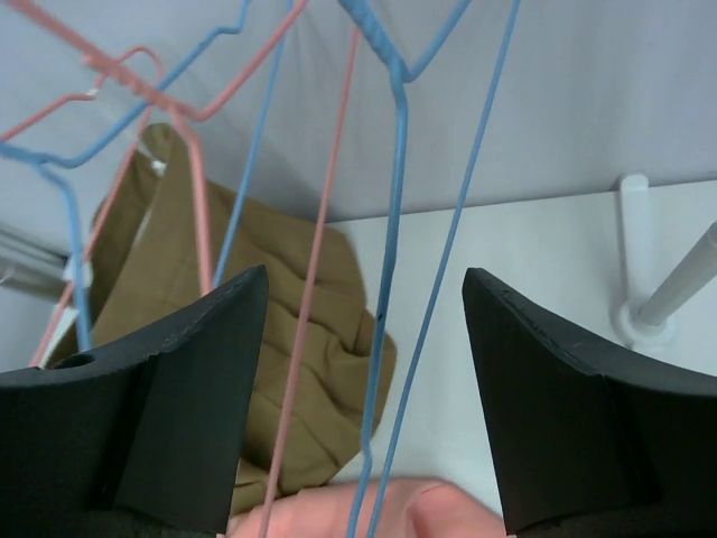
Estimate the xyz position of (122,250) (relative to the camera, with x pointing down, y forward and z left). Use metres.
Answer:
(-0.020, 0.399, 0.221)

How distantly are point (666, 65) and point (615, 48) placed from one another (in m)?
0.053

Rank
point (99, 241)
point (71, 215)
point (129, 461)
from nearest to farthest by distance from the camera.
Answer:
point (129, 461) < point (99, 241) < point (71, 215)

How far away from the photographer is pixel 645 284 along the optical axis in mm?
532

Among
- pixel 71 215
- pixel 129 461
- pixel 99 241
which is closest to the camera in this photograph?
pixel 129 461

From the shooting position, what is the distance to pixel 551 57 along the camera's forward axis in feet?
1.188

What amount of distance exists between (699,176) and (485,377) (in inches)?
22.19

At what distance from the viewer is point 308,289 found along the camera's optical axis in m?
0.560

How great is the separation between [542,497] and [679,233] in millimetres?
581

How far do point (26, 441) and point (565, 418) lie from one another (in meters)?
0.083

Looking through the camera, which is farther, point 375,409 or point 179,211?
point 375,409

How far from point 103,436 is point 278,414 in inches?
19.96

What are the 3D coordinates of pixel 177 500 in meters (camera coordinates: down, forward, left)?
(0.044, 0.083, 0.036)

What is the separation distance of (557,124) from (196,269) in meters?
0.379

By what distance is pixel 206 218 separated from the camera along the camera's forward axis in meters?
0.418

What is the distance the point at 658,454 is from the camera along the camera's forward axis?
58 mm

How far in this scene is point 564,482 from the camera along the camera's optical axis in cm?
8.3

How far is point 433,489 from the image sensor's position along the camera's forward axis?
51.5 cm

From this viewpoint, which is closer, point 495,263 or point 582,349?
point 582,349

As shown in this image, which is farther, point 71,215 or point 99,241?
point 71,215

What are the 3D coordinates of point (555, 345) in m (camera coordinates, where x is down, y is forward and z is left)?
(0.015, 0.088, -0.038)

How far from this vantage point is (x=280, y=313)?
20.49 inches

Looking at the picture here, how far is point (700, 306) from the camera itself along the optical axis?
51.6cm
